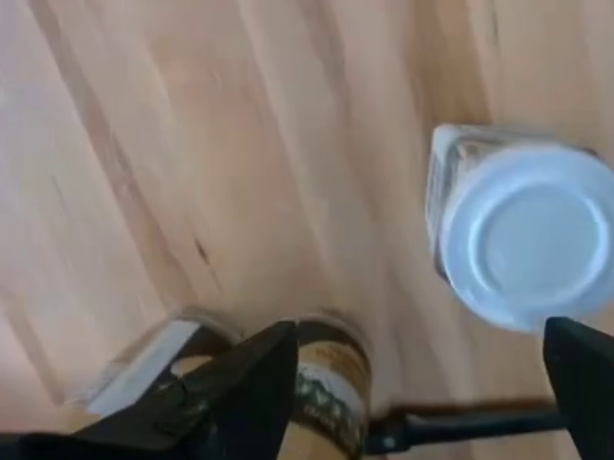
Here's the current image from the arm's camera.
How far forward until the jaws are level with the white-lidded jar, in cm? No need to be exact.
1 cm
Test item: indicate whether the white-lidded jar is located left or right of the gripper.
Right
